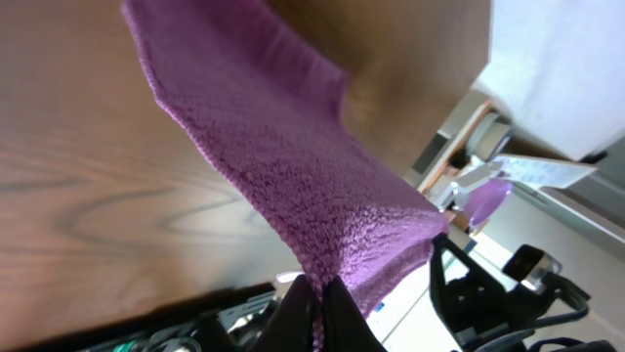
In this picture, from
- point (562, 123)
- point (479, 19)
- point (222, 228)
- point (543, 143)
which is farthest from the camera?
point (543, 143)

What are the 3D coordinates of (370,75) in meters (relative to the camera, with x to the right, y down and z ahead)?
(0.083, -0.152, 0.476)

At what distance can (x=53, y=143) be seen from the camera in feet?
0.725

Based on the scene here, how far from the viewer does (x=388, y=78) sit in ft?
1.705

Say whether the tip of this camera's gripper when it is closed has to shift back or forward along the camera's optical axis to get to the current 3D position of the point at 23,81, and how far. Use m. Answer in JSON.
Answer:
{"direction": "forward", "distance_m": 0.095}

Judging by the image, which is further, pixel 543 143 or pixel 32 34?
pixel 543 143

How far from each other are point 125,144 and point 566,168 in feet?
4.873

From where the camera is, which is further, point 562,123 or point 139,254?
point 562,123

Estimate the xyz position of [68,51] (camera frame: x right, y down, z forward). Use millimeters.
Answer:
(-155, -79, 197)

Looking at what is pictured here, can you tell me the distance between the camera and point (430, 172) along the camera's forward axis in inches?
46.38

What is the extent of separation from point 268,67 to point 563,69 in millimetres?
778

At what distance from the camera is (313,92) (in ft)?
1.228

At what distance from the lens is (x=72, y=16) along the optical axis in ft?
0.619

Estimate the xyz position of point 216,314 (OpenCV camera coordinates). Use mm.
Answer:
(-162, 225, 518)

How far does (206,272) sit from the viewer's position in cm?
47.3

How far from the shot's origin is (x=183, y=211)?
0.357 metres

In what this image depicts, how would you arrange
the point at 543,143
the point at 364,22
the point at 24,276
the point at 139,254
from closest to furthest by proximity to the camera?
the point at 24,276, the point at 139,254, the point at 364,22, the point at 543,143

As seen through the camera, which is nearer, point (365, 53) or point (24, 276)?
point (24, 276)

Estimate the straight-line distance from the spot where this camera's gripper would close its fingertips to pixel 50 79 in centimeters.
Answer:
21.9

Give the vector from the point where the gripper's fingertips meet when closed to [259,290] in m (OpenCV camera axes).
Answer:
(-0.114, 0.201, 0.558)

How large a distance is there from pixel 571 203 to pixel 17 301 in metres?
2.073

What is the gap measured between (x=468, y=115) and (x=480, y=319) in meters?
0.986

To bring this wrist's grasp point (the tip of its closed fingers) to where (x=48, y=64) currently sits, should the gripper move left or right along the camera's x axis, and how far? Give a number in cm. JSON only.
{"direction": "left", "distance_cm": 16.4}

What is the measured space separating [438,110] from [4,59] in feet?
2.653

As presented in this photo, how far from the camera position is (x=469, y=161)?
1.273 metres

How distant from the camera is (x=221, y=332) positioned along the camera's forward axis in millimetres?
493

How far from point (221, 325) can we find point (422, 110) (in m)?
0.598
